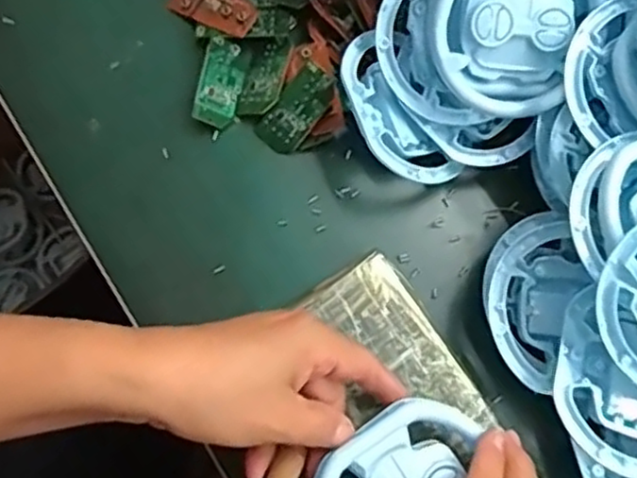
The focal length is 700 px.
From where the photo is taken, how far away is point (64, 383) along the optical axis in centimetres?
30.5

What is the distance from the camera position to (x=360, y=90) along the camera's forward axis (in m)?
0.422

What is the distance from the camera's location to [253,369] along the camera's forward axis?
314 mm

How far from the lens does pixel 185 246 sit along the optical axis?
0.433 meters

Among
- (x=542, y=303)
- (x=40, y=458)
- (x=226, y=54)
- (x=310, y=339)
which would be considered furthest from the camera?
(x=40, y=458)

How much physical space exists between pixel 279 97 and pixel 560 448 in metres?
0.279

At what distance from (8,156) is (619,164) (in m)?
1.045

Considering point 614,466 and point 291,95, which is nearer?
point 614,466

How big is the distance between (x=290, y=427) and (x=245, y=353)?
0.042m

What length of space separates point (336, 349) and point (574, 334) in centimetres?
13.9

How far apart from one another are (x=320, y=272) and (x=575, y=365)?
0.156 meters

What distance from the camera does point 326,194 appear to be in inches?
17.71

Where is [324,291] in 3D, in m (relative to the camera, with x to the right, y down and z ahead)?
(0.004, 0.030, 0.413)

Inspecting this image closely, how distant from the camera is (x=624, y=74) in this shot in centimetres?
38.6

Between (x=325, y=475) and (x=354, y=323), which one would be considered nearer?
(x=325, y=475)

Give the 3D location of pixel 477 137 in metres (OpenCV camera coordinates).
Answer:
(0.105, -0.067, 0.447)

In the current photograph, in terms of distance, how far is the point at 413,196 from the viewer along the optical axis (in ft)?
1.521

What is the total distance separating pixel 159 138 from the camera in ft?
1.450

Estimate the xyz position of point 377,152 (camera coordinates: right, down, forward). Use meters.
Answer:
(0.036, -0.052, 0.414)

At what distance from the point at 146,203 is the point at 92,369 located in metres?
0.152

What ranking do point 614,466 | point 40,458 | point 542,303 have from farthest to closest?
point 40,458
point 542,303
point 614,466

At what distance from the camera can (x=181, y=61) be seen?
45.8 centimetres

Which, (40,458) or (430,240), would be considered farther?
(40,458)
